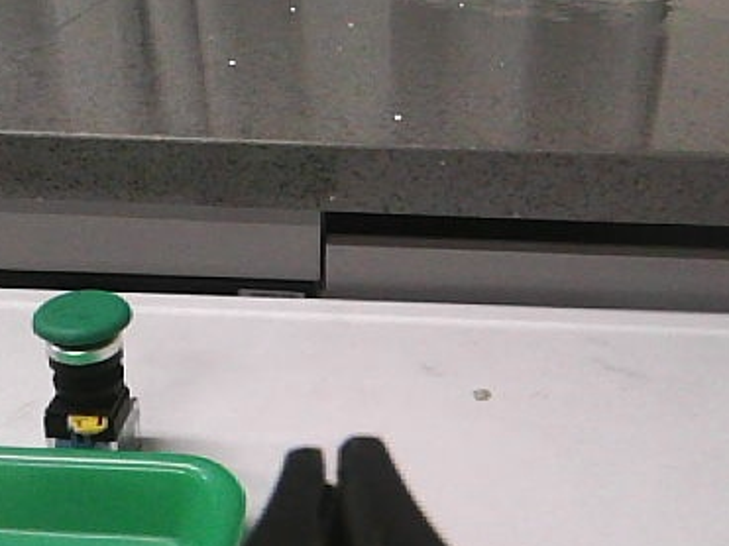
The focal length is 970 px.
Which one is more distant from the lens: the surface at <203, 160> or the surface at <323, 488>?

The surface at <203, 160>

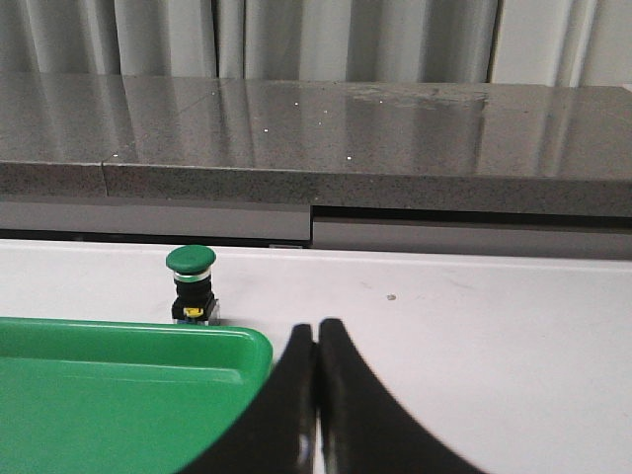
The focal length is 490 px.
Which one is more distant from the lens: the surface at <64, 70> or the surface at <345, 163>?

The surface at <64, 70>

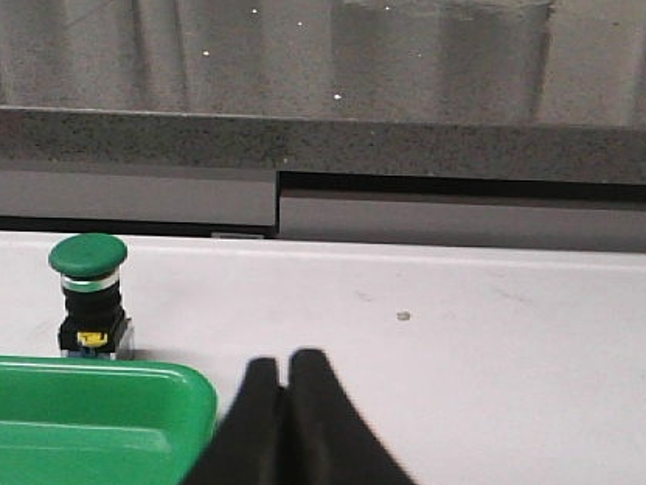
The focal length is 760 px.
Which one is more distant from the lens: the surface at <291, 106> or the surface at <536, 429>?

The surface at <291, 106>

